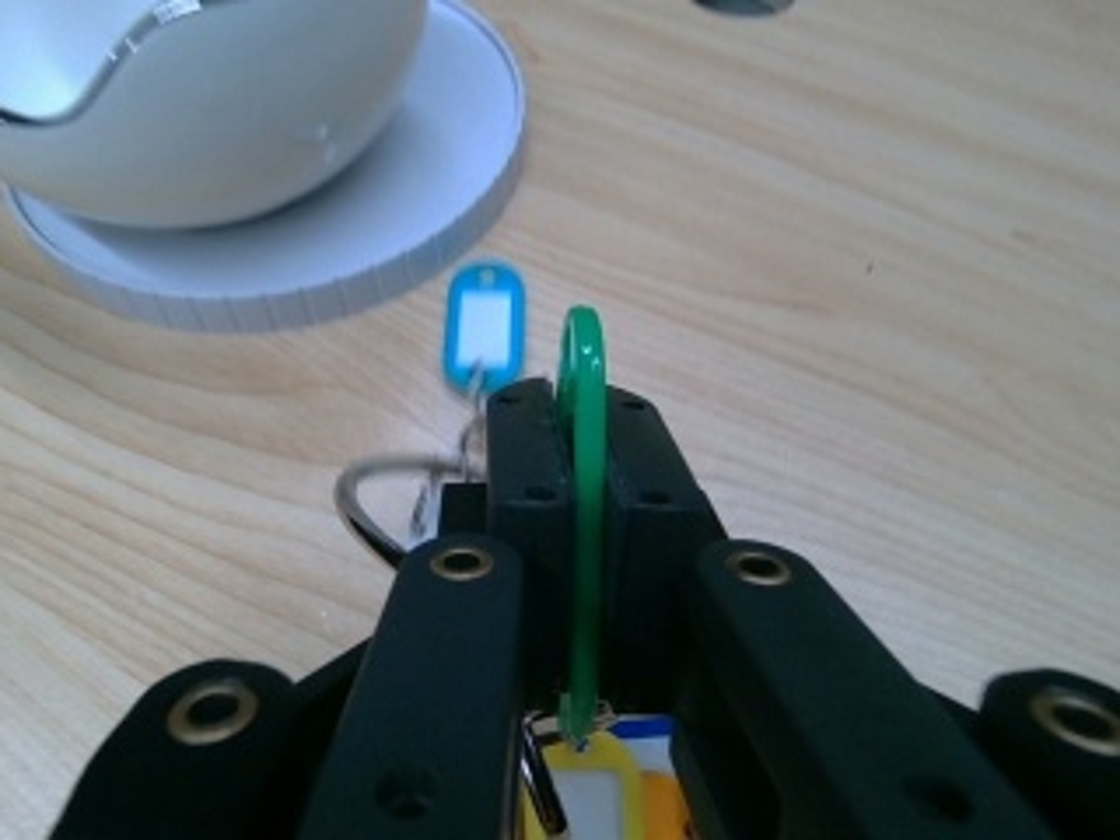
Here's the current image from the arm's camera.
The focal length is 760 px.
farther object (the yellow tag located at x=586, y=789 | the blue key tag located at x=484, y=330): blue key tag
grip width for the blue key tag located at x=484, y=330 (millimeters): 21
